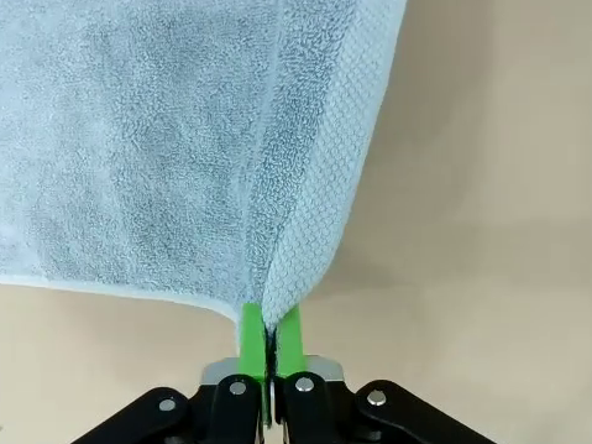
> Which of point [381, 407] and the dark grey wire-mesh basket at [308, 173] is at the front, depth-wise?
no dark grey wire-mesh basket visible
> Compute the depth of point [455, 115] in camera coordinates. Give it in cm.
19.2
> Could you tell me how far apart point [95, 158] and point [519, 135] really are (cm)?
21.6
